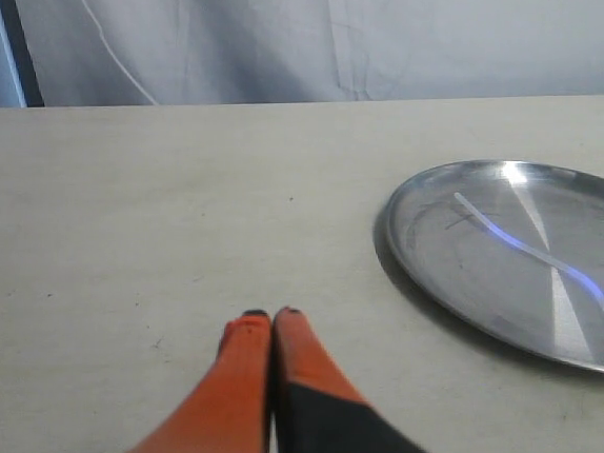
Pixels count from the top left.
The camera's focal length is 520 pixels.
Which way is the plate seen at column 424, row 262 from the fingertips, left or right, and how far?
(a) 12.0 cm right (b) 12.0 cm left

(a) 12.0 cm right

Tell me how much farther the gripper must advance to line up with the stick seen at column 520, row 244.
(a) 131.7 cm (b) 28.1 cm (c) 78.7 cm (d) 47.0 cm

(b) 28.1 cm

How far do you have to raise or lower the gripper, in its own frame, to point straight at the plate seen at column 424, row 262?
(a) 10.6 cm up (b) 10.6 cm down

(b) 10.6 cm down

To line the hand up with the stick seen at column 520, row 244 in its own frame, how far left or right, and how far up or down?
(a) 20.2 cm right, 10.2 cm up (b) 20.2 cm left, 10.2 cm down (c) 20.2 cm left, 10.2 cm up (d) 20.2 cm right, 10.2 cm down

(d) 20.2 cm right, 10.2 cm down

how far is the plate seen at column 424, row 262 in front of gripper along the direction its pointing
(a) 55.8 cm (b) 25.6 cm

(b) 25.6 cm

